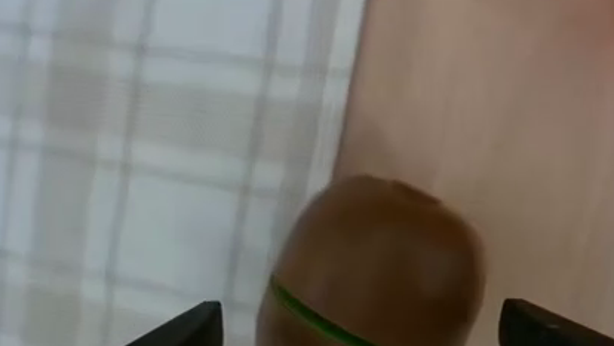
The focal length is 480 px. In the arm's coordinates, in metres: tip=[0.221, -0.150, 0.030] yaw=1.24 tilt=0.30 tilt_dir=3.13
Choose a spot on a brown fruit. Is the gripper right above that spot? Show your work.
Brown fruit: pixel (375, 290)
Going straight down, the gripper lands at: (349, 321)
Error right in the image ≈ 0.006 m
Error up in the image ≈ 0.010 m
Image right, in the arm's axes = (cos(yaw), sin(yaw)) = (cos(1.24), sin(1.24)) = (0.325, 0.946)
Image up, in the arm's axes = (-sin(yaw), cos(yaw)) = (-0.946, 0.325)
Move = error right * image right + error up * image up = 0.006 * (0.325, 0.946) + 0.010 * (-0.946, 0.325) = (-0.008, 0.009) m
New position = tip + move = (0.221, -0.150) + (-0.008, 0.009) = (0.213, -0.141) m
Length of the move = sqrt((-0.008)^2 + 0.009^2) = 0.012 m
Lined up (within 0.02 m)? 0.012 < 0.02, so yes
